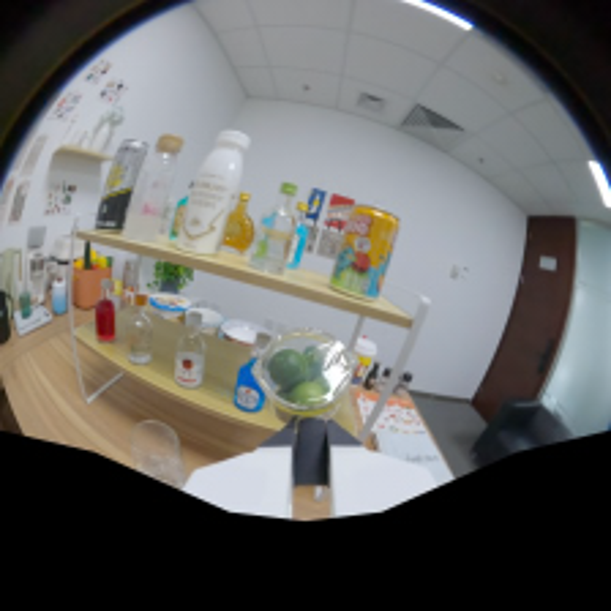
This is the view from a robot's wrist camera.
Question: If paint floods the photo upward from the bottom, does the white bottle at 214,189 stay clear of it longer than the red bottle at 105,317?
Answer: yes

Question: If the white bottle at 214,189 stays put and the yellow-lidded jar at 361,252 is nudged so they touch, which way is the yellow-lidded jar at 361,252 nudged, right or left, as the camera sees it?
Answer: left

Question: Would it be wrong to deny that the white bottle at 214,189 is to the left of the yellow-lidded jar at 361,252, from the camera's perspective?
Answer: yes

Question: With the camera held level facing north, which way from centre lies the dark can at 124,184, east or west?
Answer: west

